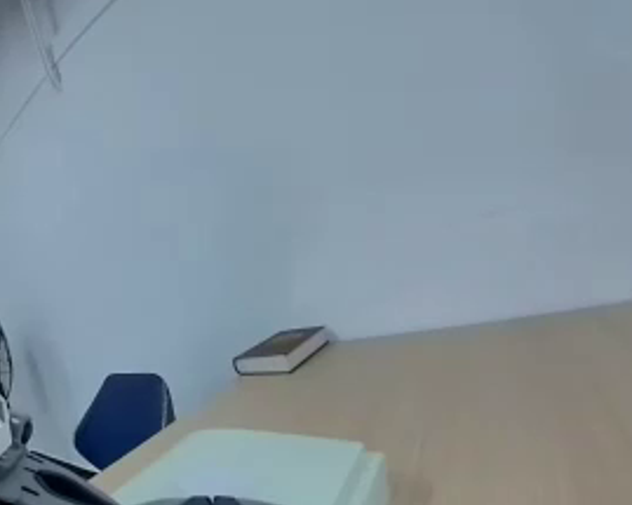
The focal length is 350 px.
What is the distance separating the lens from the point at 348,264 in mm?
927

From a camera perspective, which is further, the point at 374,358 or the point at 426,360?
the point at 374,358

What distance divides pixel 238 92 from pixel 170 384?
1036mm

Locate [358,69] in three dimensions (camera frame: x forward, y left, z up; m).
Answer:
(0.871, -0.115, 0.446)

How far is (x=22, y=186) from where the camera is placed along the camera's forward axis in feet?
4.72

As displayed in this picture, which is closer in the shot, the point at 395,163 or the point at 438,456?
the point at 438,456

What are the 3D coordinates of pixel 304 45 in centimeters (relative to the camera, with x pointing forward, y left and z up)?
(90.9, 1.0, 54.1)

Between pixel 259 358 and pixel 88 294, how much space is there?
1015mm

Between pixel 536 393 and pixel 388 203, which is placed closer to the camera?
pixel 536 393

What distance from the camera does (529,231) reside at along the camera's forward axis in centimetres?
77.5

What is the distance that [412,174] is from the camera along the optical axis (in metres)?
0.85

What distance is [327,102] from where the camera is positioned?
0.91 m

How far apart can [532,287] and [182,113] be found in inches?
41.67

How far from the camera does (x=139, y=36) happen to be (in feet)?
3.57

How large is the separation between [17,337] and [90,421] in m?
1.48

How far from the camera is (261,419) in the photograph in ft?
1.80

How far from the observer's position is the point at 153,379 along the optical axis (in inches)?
29.64

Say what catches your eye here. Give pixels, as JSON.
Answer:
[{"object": "folder", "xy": [273, 473]}]
